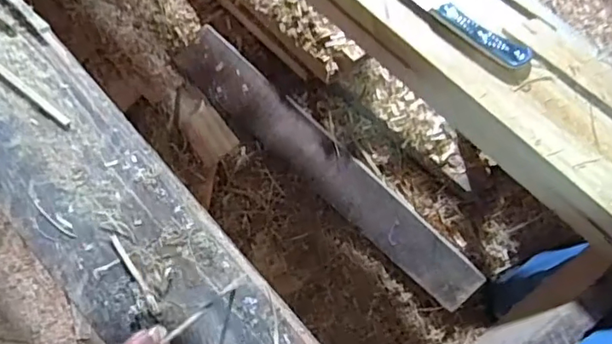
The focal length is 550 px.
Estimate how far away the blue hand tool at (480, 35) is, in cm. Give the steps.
Edges: (433, 7), (528, 64)
Real size across the line of sight ~ 10.0 cm
Apparent size = sqrt((528 - 433)**2 + (64 - 7)**2) = 111 px
Distance from the camera = focal length * real size / apparent size = 550 * 10.0 / 111 = 49.5 cm
